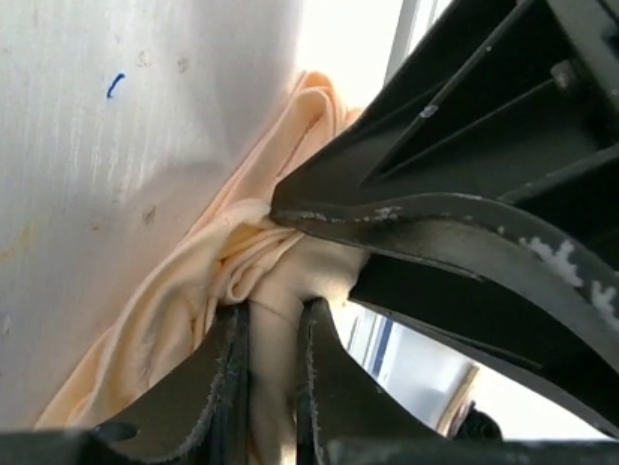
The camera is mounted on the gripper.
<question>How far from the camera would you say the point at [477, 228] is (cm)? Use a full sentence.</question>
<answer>The point at [477, 228] is at a depth of 7.8cm.</answer>
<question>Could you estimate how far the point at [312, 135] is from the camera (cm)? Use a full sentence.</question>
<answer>From the viewpoint of this photo, the point at [312, 135] is 16.4cm away.</answer>
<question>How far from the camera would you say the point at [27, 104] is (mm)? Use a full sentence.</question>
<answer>In camera coordinates, the point at [27, 104] has a depth of 90mm.</answer>
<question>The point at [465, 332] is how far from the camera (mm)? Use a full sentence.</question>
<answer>The distance between the lens and the point at [465, 332] is 123mm.</answer>
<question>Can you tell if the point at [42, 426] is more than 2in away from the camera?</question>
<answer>Yes.</answer>
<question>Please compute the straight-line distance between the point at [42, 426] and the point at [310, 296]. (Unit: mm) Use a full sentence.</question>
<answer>distance from the point at [42, 426] to the point at [310, 296] is roughly 63mm</answer>
